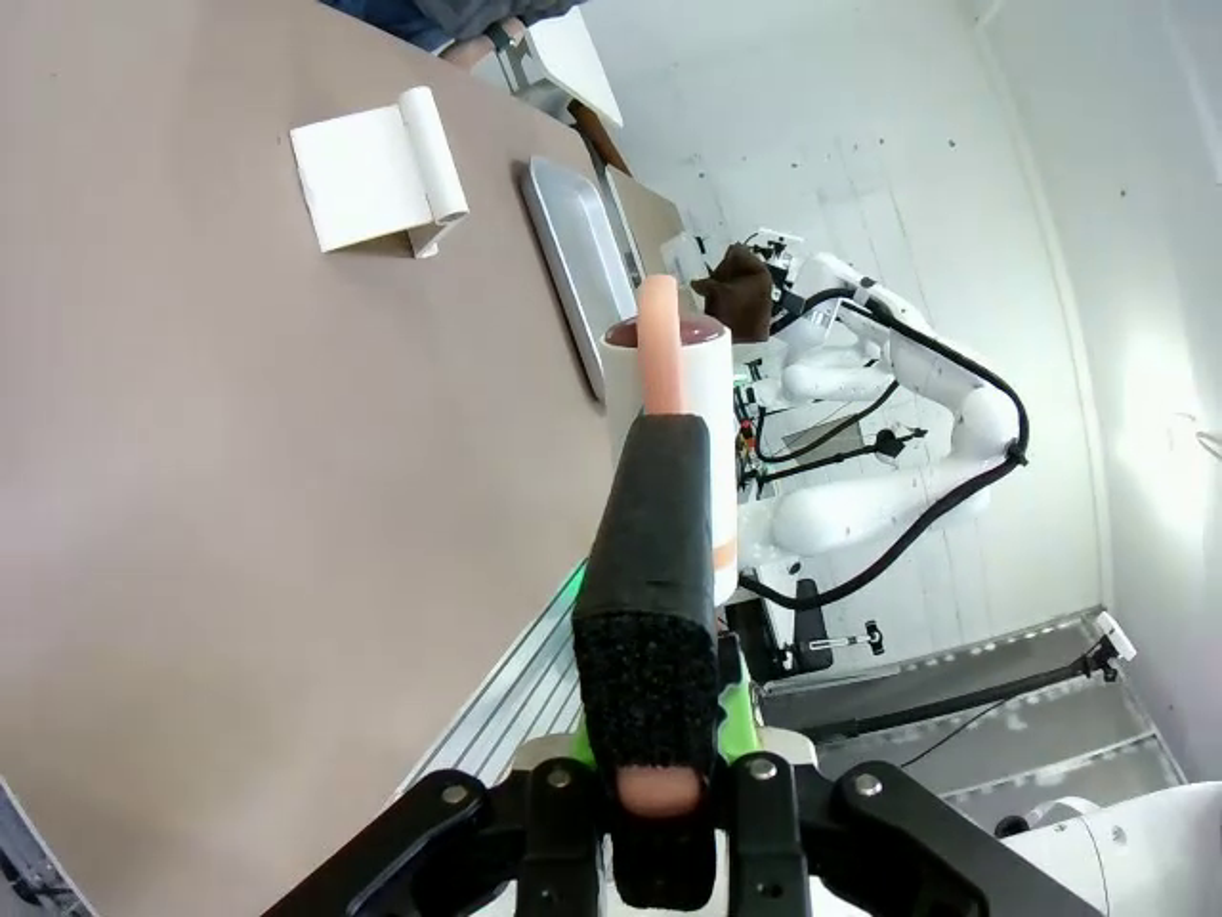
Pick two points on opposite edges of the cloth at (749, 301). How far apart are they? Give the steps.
True size ≈ 10.9 cm
Endpoints: (717, 267), (768, 321)
Size in pixels = sqrt((768 - 717)^2 + (321 - 267)^2) = 74 px
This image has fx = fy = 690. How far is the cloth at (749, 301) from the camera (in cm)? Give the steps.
Distance = focal length * true size / size in pixels = 690 * 10.9 / 74 = 101.6 cm
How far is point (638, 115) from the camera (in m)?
3.749
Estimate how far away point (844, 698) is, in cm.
405.6
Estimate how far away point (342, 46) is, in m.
0.516
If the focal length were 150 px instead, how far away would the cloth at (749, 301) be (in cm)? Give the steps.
Distance = focal length * true size / size in pixels = 150 * 10.9 / 74 = 22.1 cm
